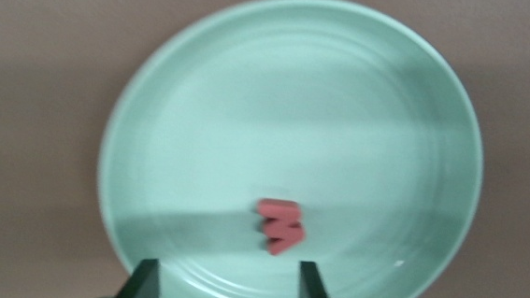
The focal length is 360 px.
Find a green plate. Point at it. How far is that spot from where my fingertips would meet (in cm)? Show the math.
Where the fingertips would meet: pixel (230, 278), depth ≈ 16.4 cm
Green plate: pixel (196, 91), depth ≈ 18.4 cm
Forward = object depth − fingertip depth = 18.4 − 16.4 = 2.0 cm
Right of the fingertips ≈ -1.9 cm
Down from the fingertips ≈ -8.8 cm
Total distance = √(forward² + right² + down²) = √(2.0² + (-1.9)² + (-8.8)²) = 9.2 cm
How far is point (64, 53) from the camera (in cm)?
18.4
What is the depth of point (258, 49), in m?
0.179
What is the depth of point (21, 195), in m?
0.208
